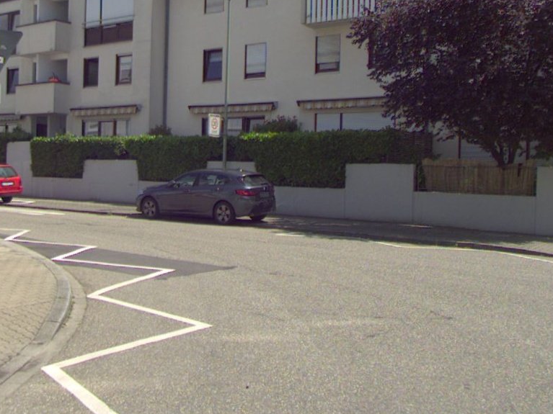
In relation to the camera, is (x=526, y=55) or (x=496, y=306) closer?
(x=496, y=306)

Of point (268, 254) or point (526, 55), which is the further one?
point (526, 55)

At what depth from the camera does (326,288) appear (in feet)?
30.7

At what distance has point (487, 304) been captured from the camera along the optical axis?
8724mm

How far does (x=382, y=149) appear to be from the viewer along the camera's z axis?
828 inches

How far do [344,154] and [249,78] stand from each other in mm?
7462

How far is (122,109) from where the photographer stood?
29.3 metres

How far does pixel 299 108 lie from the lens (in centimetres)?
2658

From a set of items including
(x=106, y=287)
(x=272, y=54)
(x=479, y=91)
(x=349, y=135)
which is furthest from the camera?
(x=272, y=54)

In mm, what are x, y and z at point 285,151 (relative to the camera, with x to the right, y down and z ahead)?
(201, -1635, 22411)

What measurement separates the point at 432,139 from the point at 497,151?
4.69 metres

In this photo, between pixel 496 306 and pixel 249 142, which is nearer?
pixel 496 306

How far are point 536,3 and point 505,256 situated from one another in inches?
255

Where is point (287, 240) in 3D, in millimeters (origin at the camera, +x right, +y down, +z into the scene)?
(167, 672, 15074)

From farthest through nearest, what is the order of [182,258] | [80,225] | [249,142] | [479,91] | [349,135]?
[249,142] > [349,135] > [479,91] > [80,225] > [182,258]

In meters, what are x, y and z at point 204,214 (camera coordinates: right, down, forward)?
(-2.01, 0.20, 19.71)

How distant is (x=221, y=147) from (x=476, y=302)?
1568 centimetres

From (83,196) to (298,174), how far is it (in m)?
9.36

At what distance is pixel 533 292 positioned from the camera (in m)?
9.94

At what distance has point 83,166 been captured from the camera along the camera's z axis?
2706cm

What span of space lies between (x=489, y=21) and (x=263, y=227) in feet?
23.6

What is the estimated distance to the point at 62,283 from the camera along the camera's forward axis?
8.31m

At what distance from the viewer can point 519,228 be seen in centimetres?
1939
